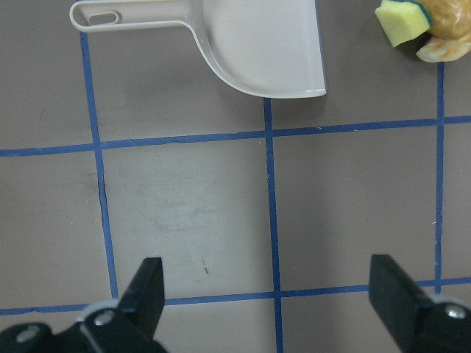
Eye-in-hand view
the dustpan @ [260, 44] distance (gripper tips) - 362 millimeters
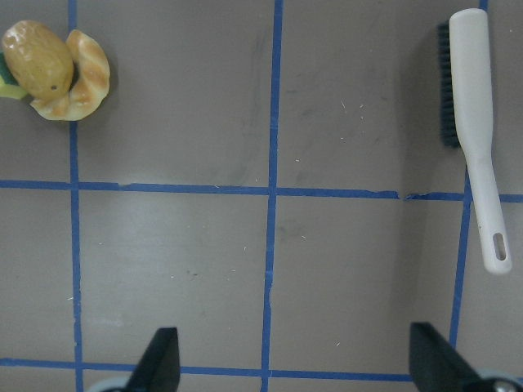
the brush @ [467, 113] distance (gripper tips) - 343 millimeters
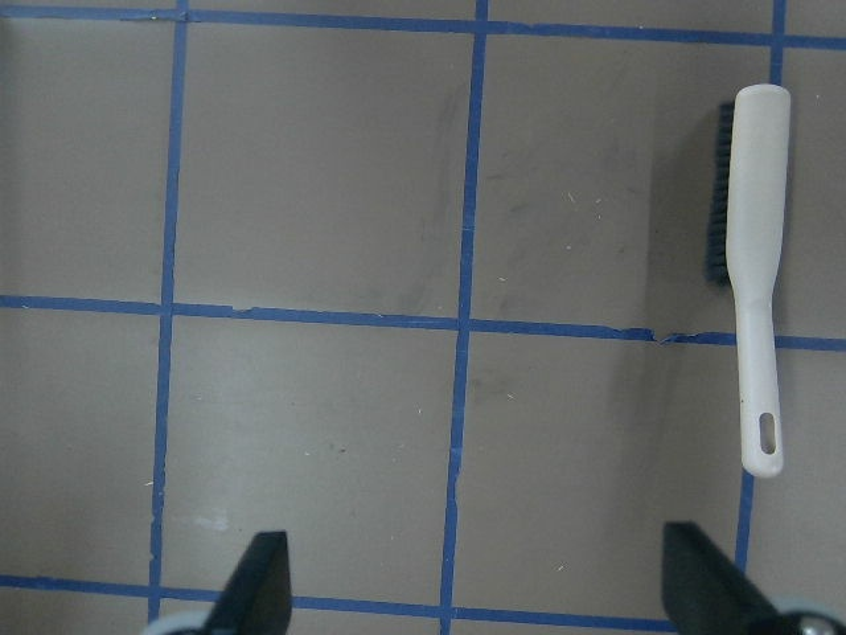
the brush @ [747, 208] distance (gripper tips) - 377 millimeters
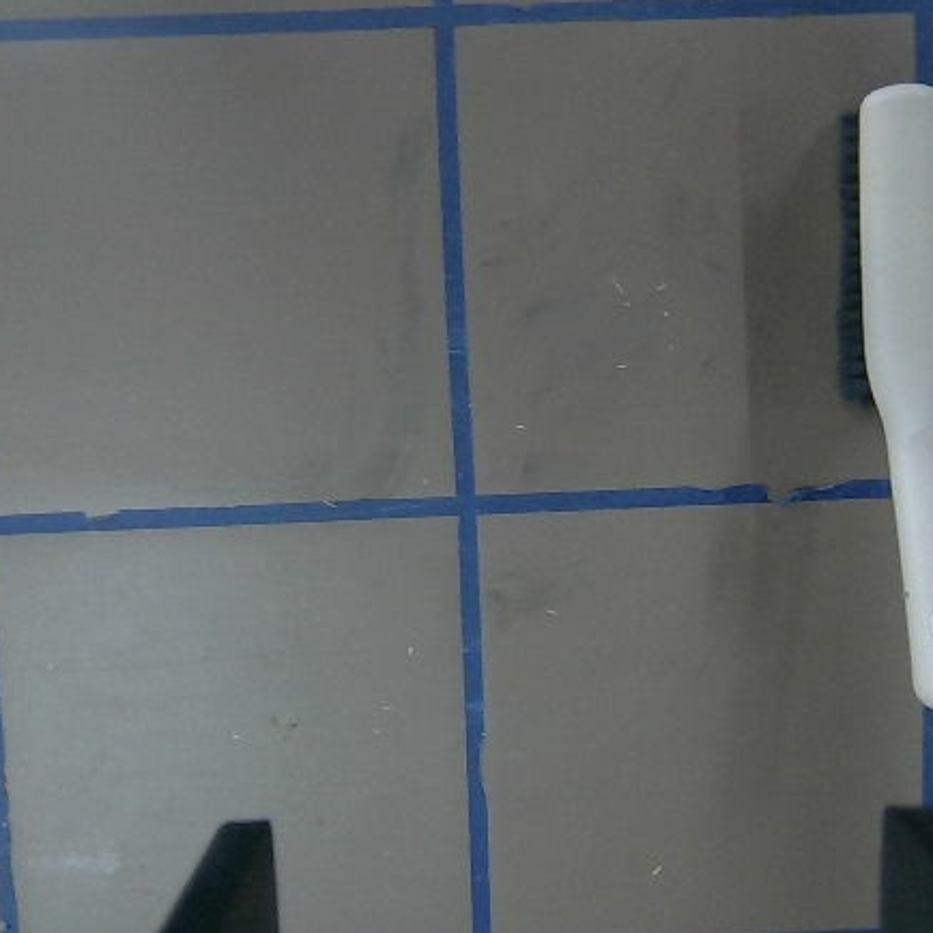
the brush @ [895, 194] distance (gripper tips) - 374 millimeters
